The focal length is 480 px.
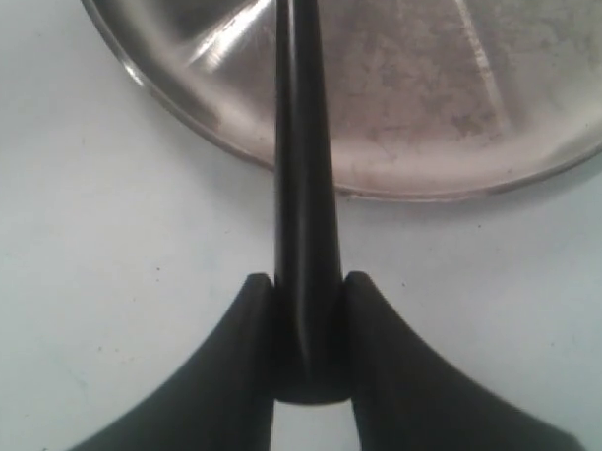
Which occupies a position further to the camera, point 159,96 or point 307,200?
point 159,96

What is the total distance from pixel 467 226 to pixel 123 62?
5.83 inches

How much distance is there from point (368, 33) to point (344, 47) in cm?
1.2

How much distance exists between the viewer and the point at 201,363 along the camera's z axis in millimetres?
82

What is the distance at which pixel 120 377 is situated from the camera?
0.18 metres

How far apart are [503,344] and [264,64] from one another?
141 mm

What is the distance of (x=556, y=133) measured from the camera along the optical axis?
19.2 centimetres

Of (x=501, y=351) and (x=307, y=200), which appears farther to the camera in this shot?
(x=501, y=351)

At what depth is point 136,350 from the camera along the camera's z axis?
0.584 feet

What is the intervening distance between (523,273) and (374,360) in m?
0.13

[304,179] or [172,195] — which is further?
[172,195]

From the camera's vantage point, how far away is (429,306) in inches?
7.30

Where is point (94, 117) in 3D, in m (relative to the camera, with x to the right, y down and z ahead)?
(-0.082, -0.043, 0.192)

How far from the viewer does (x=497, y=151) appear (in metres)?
0.19

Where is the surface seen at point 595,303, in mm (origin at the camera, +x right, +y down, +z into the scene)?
(112, 29, 188)

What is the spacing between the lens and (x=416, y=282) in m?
0.19

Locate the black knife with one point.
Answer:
(304, 186)

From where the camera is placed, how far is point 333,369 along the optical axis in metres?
0.11
